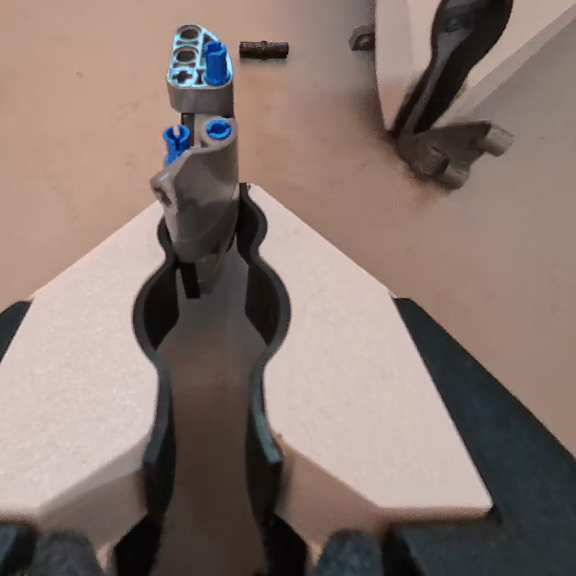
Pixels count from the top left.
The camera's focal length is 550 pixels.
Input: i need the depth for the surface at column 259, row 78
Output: 0.178 m
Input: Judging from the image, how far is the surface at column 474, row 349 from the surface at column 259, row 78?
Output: 0.107 m
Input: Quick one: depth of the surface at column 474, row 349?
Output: 0.170 m
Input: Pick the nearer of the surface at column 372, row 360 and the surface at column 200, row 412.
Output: The surface at column 372, row 360
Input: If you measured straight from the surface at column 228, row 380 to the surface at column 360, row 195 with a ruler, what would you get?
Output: 0.070 m
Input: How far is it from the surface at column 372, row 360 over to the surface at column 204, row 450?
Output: 0.079 m
